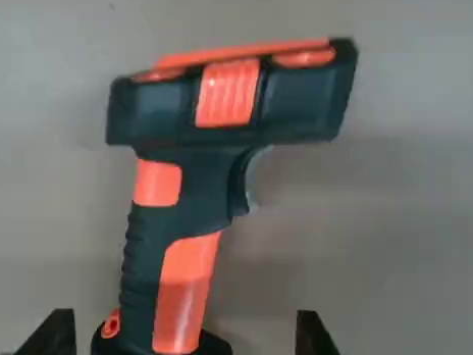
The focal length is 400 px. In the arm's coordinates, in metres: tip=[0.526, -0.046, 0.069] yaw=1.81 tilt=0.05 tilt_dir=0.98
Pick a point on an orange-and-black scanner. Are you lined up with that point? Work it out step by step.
Orange-and-black scanner: pixel (197, 116)
Spot straight below the gripper: (189, 294)
Gap right in the image: about 0.005 m
Gap up in the image: about 0.078 m
Image right, in the arm's axes = (cos(yaw), sin(yaw)) = (cos(1.81), sin(1.81)) = (-0.237, 0.972)
Image up, in the arm's axes = (-sin(yaw), cos(yaw)) = (-0.972, -0.237)
Move = gap right * image right + gap up * image up = 0.005 * (-0.237, 0.972) + 0.078 * (-0.972, -0.237) = (-0.077, -0.014) m
Goal = tip + move = (0.526, -0.046) + (-0.077, -0.014) = (0.449, -0.060) m
Distance to move = sqrt((-0.077)^2 + (-0.014)^2) = 0.078 m
Lined up (within 0.02 m)? 0.078 >= 0.02, so no
